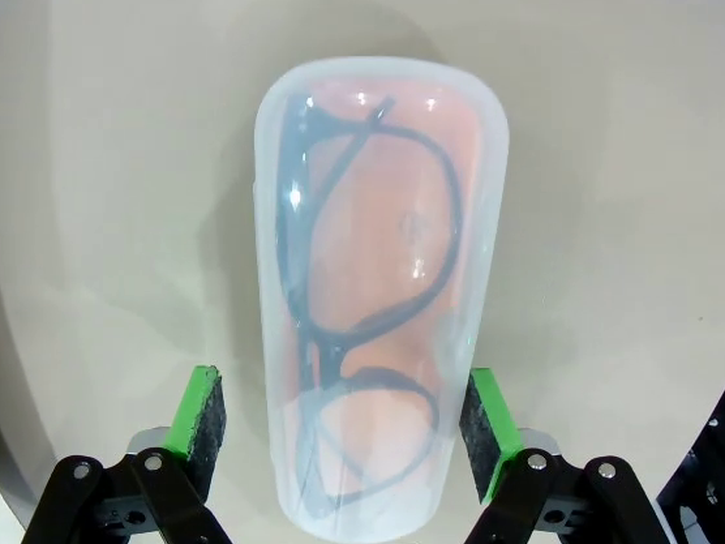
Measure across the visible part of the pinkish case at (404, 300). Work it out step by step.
True size ≈ 6.2 cm
Edges: (260, 300), (484, 300)
Apparent size = 484 - 260 = 224 px
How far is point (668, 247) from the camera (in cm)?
14.4
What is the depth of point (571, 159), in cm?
13.2
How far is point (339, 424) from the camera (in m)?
0.13
